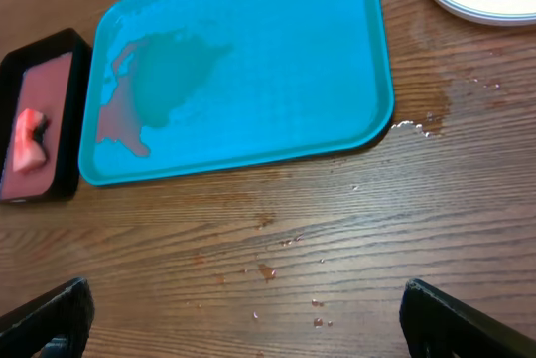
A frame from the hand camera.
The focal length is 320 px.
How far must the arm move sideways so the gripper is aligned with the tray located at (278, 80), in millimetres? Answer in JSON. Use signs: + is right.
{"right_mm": 36}
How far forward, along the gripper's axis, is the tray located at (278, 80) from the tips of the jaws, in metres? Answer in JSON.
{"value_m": 0.313}
